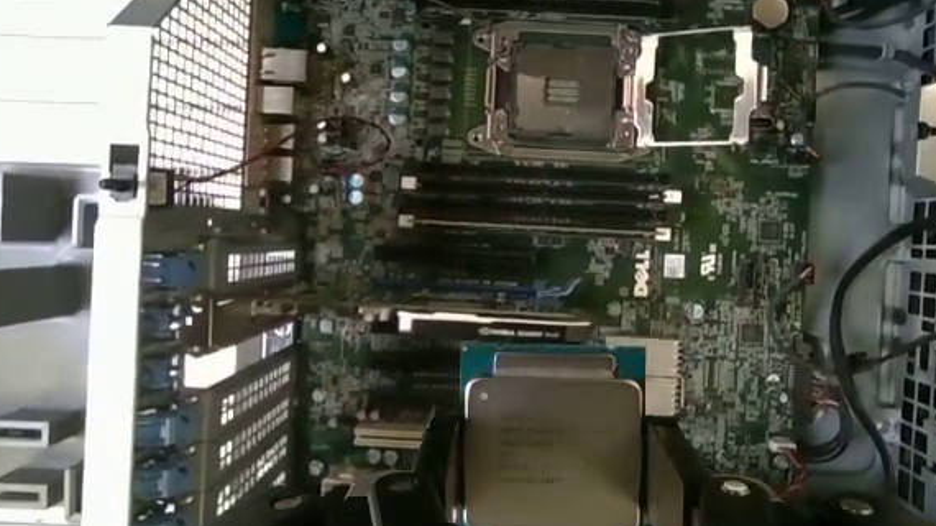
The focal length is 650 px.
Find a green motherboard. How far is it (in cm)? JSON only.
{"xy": [560, 155], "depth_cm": 36.5}
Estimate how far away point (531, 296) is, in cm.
36.5
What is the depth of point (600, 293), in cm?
36.8
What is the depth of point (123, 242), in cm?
21.9
